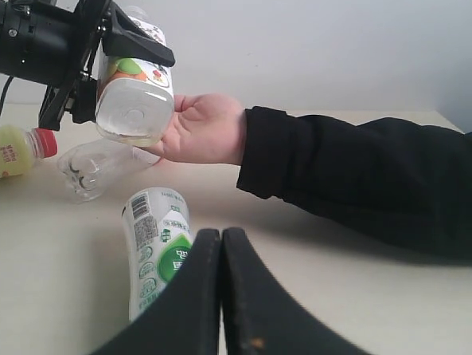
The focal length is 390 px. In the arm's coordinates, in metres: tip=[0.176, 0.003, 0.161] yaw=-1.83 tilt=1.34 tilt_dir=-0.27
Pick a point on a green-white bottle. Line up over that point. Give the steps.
Green-white bottle: pixel (157, 243)
Where the gripper would land: below the picture
Gap right in the picture ~ -0.039 m
Gap up in the picture ~ 0.136 m
Picture right, in the arm's axes = (cos(yaw), sin(yaw)) = (cos(-1.83), sin(-1.83)) = (-0.256, -0.967)
Picture up, in the arm's axes = (-sin(yaw), cos(yaw)) = (0.967, -0.256)
Move = gap right * picture right + gap up * picture up = -0.039 * (-0.256, -0.967) + 0.136 * (0.967, -0.256) = (0.141, 0.003) m
New position = tip + move = (0.176, 0.003) + (0.141, 0.003) = (0.317, 0.006) m
Distance to move = sqrt(0.141**2 + 0.003**2) = 0.141 m
Lined up already (within 0.02 m)? 0.141 >= 0.02, so no
